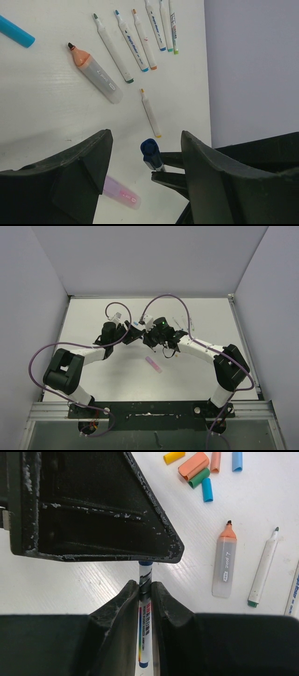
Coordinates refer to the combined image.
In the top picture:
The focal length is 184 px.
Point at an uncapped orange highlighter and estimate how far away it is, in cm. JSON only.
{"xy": [96, 73], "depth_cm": 23.4}
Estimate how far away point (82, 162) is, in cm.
9.2
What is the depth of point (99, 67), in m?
0.237
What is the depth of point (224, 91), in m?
0.716
